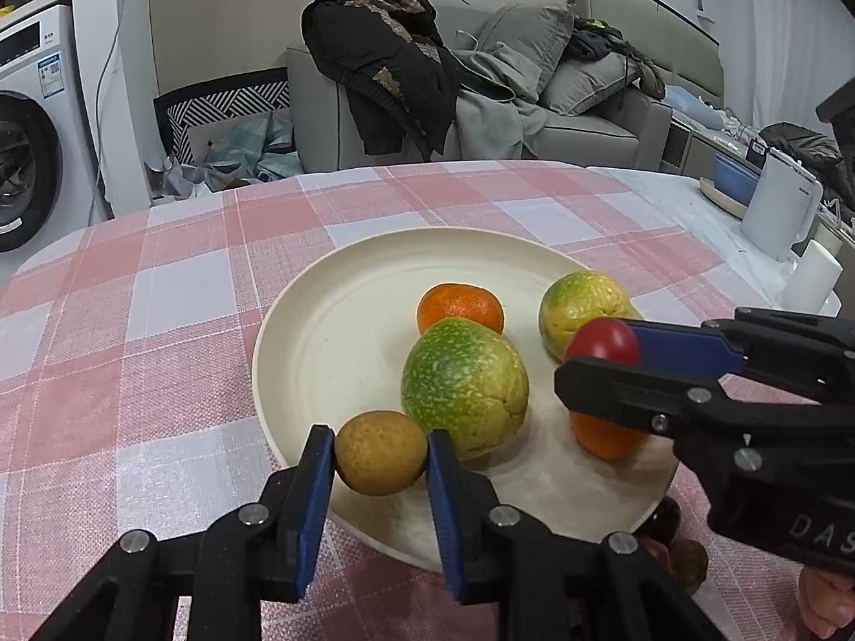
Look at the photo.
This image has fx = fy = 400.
The small tan-brown round fruit @ (381, 449) measures 0.026 meters across.
Between the plate @ (338, 335) and the small tan-brown round fruit @ (381, 449), the distance is 0.095 meters.
From the camera's viewpoint, the closer of the plate @ (338, 335) and the small tan-brown round fruit @ (381, 449) is the small tan-brown round fruit.
